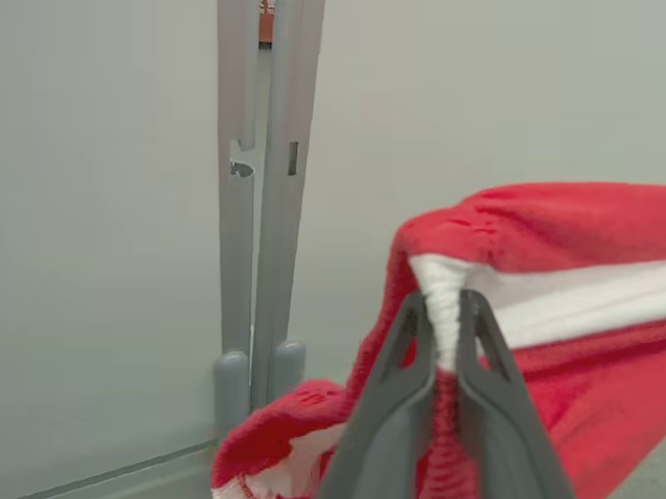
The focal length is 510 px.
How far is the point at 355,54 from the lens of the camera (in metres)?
0.46

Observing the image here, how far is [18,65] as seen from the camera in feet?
1.28

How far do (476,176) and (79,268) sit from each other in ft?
1.37

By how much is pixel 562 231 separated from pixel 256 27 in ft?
1.20

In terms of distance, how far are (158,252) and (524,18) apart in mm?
422

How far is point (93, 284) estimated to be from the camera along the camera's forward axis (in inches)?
20.06

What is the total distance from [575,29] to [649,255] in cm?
47.9

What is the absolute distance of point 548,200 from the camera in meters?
0.13

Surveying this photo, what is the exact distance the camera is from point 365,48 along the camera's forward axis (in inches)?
18.12

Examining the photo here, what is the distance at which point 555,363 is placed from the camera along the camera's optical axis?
5.09 inches

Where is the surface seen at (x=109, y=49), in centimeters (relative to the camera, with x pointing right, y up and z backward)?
(-15.7, 14.4, -40.3)

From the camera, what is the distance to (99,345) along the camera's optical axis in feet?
1.81

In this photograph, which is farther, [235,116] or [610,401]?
[235,116]

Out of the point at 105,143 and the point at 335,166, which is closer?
the point at 105,143

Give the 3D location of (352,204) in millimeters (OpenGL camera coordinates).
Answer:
(23, 48, -556)

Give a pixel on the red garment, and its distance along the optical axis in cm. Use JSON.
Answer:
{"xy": [657, 368], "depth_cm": 13.6}

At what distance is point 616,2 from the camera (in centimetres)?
51.0

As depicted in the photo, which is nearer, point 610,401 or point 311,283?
point 610,401
